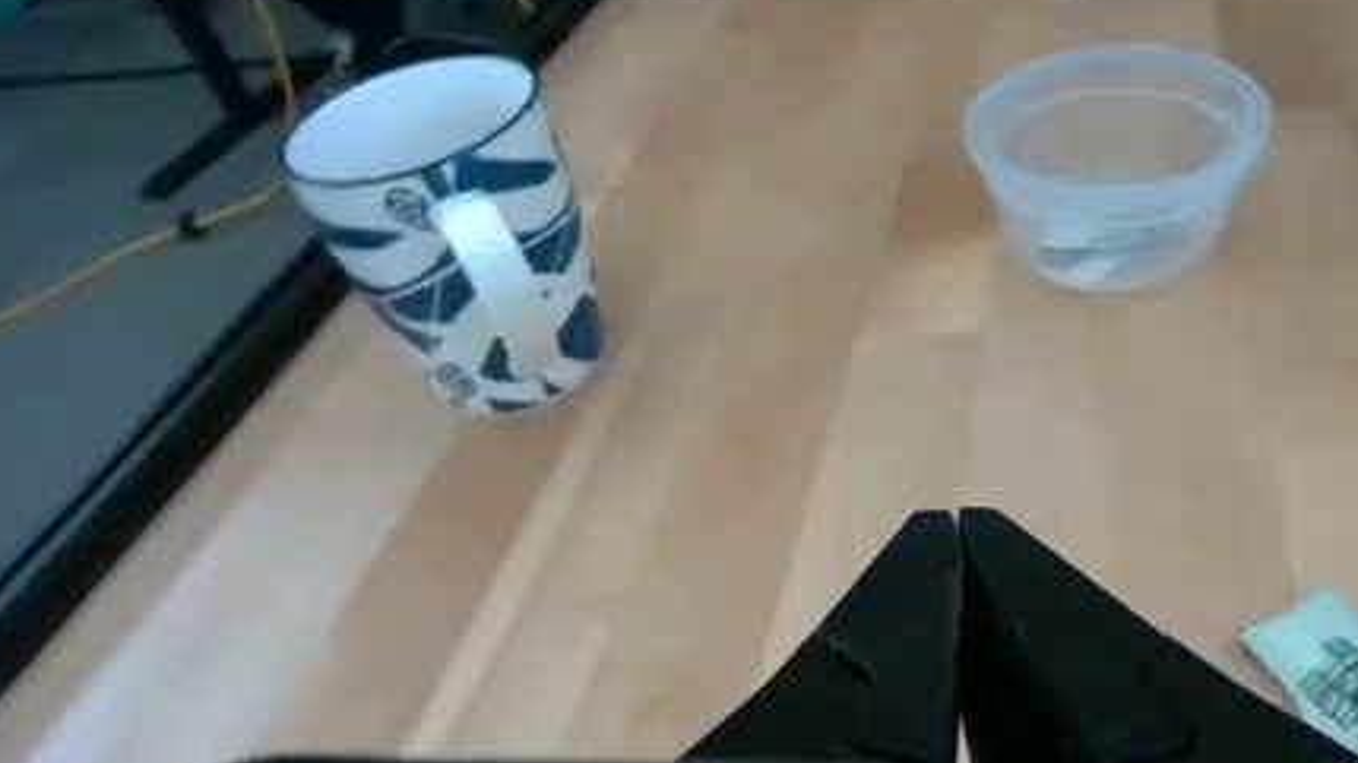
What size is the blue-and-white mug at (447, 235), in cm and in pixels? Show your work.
Actual size: about 12.6 cm
Edges: (394, 70), (505, 413)
Size in pixels = sqrt((505 - 394)^2 + (413 - 70)^2) = 361 px
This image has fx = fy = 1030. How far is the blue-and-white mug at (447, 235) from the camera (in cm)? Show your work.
Distance = focal length * actual size / size in pixels = 1030 * 12.6 / 361 = 36.0 cm
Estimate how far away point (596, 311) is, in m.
0.391
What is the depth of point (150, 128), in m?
2.956
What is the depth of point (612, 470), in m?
0.348
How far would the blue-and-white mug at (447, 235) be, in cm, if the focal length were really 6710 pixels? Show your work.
Distance = focal length * actual size / size in pixels = 6710 * 12.6 / 361 = 234.2 cm
